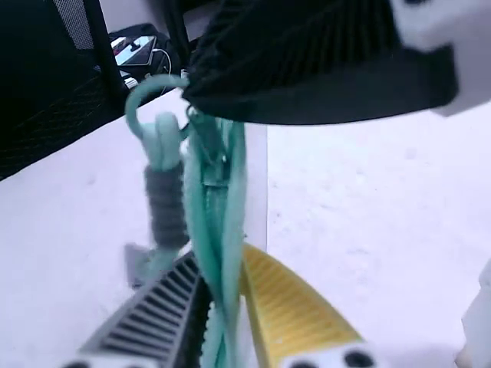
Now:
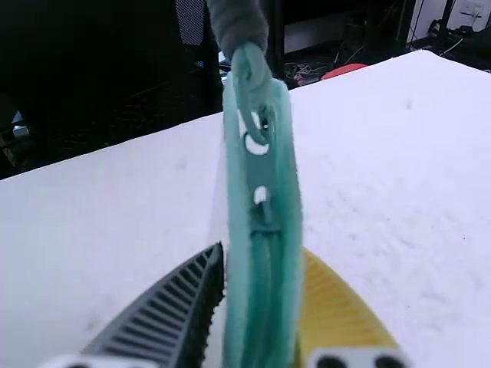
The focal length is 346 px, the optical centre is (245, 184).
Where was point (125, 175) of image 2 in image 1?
[29, 205]
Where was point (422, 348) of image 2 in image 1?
[355, 304]
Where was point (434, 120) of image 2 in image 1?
hidden
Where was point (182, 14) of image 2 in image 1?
[66, 20]
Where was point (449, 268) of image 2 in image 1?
[368, 223]
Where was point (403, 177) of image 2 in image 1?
[314, 147]
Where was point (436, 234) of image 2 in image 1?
[352, 193]
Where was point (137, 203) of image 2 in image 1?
[48, 232]
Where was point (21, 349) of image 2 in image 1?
out of view
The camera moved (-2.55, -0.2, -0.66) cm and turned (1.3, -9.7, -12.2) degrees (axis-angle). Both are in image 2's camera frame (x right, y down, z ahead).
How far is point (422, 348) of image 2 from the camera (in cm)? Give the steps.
In image 1: (355, 304)
Lens distortion: small
Without the rotation = (355, 304) rotated by (-1.3, 9.7, 12.2) degrees = (393, 350)
Disparity in x = 393 − 422 = -29 px
Pixels from centre = 393 − 245 = 148 px
Depth = (focal length × move right − pixels from centre × move ahead) ÷ disparity = (346 × (-2.55) − 148 × (-0.66)) ÷ (-29) = (-882.3 − (-97.68)) ÷ (-29) = -784.62 ÷ (-29) = 27.1 cm
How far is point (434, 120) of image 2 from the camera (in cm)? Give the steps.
In image 1: hidden, so can't triangulate
Depth by eye ≈ 51.5 cm
